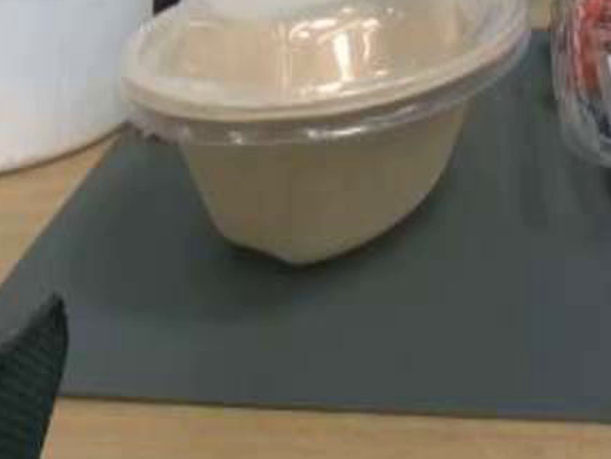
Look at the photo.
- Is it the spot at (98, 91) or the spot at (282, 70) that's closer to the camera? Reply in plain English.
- Pretty sure it's the spot at (282, 70).
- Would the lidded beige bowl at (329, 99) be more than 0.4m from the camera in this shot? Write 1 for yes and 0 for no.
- 0
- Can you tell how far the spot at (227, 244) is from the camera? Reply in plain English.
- I'd say 0.292m.
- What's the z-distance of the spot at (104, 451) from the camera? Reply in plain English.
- I'd estimate 0.203m.
